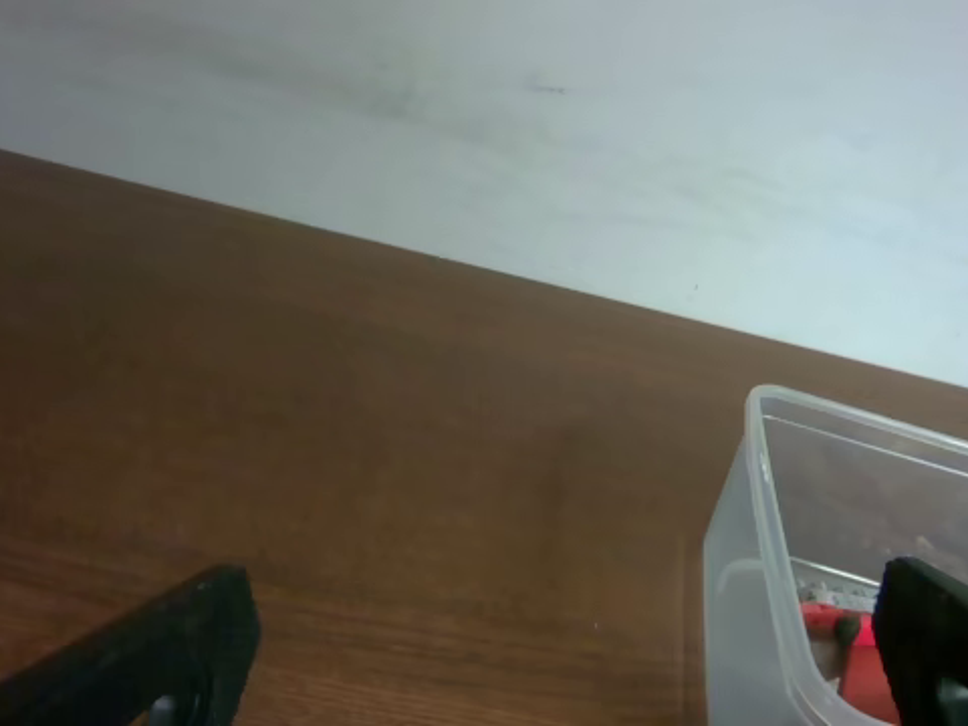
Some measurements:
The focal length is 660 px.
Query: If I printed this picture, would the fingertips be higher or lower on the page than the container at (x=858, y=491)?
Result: lower
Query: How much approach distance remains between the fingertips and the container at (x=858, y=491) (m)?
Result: 0.210 m
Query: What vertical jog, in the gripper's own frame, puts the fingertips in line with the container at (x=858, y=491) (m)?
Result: 0.139 m down
